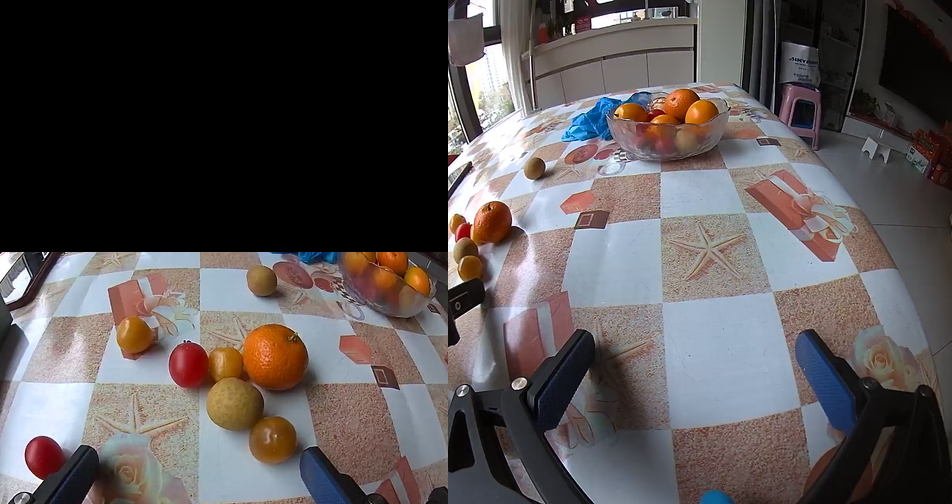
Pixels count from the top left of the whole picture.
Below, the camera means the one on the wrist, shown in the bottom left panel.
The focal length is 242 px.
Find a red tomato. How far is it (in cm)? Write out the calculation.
Pixel: (189, 364)
Edges: (188, 340), (188, 389)
Span in pixels = 389 − 340 = 49 px
Physical span ≈ 2.6 cm
Depth = focal length × physical span / span in pixels = 242 × 2.6 / 49 = 12.8 cm
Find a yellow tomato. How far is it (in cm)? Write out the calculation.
Pixel: (225, 363)
Edges: (209, 365), (243, 361)
Span in pixels = √((243 − 209)² + (365 − 361)²) = 34 px
Physical span ≈ 1.9 cm
Depth = focal length × physical span / span in pixels = 242 × 1.9 / 34 = 13.5 cm
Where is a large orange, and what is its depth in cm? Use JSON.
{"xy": [275, 356], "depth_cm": 11.5}
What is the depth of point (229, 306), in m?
0.180
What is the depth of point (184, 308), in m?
0.179
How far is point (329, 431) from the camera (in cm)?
12.0
